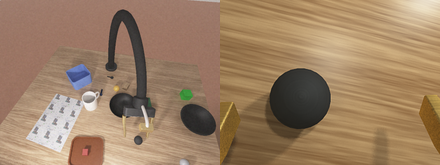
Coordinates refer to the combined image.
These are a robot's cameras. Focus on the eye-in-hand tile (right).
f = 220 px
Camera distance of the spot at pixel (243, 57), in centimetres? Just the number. 17.6
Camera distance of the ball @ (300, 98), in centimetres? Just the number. 13.6
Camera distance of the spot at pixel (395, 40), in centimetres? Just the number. 19.7
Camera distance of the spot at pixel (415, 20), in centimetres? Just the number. 20.3
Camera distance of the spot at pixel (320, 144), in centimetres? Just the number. 17.7
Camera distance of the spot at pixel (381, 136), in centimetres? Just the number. 18.5
